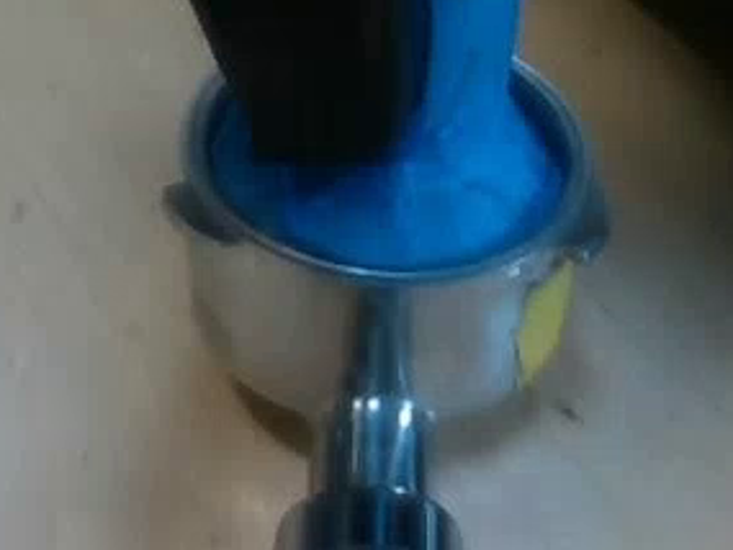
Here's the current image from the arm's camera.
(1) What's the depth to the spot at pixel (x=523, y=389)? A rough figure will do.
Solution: Approx. 25 cm.
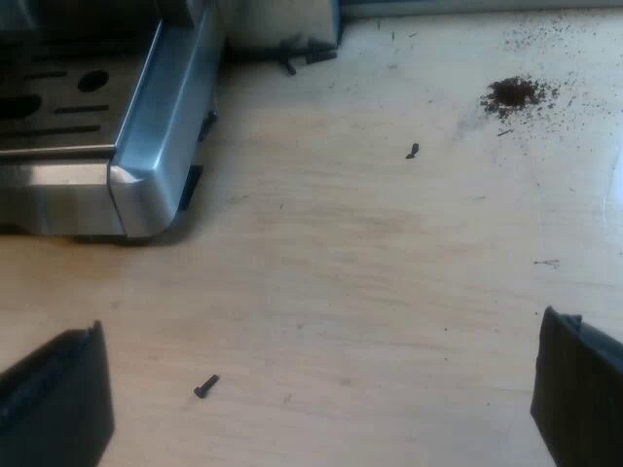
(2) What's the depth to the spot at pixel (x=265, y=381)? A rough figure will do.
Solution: Approx. 30 cm.
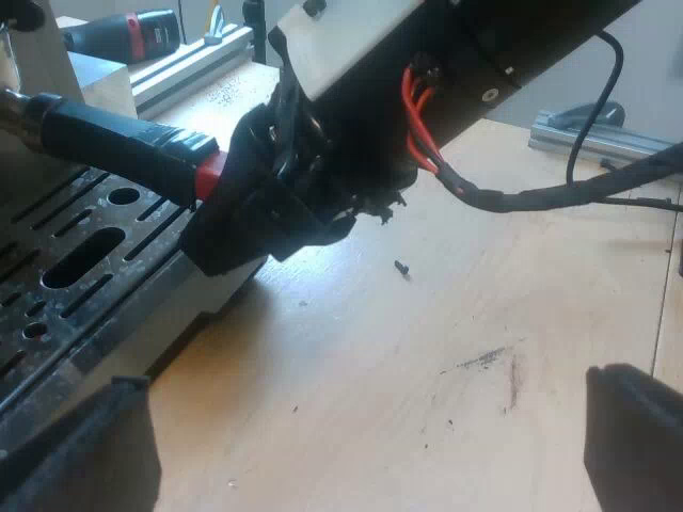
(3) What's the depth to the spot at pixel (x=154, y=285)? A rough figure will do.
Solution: Approx. 35 cm.
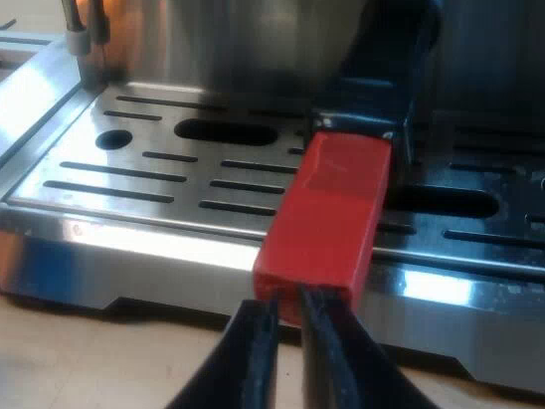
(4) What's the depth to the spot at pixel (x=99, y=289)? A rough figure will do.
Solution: Approx. 28 cm.
